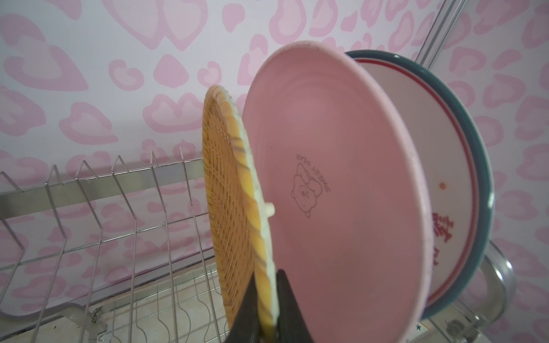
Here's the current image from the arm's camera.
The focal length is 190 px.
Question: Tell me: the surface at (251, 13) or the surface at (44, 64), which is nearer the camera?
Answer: That's the surface at (44, 64).

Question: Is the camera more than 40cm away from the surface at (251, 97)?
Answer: nope

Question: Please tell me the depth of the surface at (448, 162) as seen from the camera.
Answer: 10.3cm.

